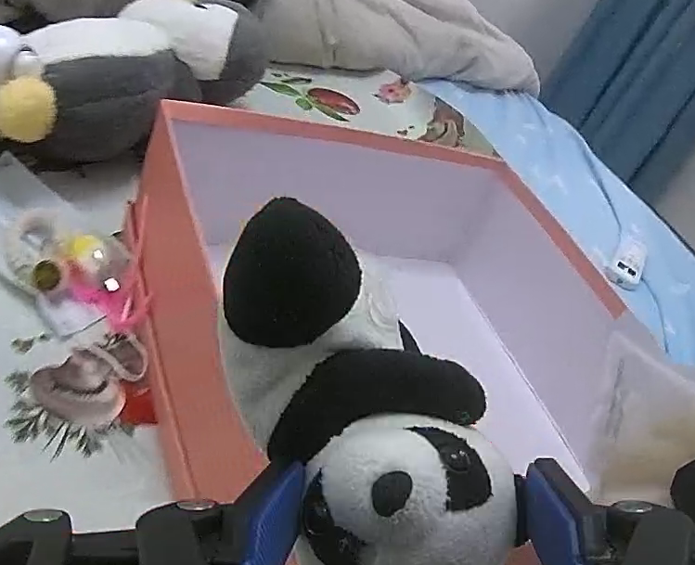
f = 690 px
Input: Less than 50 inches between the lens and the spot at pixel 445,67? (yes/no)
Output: yes
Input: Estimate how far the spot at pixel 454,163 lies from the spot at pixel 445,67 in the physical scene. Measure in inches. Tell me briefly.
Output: About 20.1 inches, straight-line.
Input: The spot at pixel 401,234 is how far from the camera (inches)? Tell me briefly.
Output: Depth: 23.9 inches.
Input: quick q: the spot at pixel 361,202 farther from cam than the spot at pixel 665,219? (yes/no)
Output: no
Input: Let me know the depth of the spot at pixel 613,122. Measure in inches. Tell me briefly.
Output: It's about 95.0 inches away.
